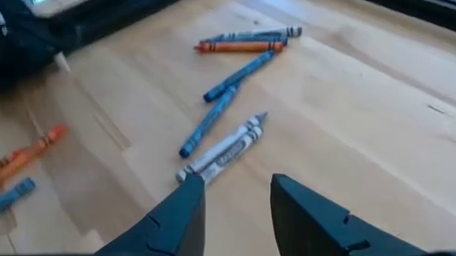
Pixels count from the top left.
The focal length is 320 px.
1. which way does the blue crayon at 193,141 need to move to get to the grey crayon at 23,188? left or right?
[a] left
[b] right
a
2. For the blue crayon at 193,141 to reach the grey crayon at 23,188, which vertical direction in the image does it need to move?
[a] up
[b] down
b
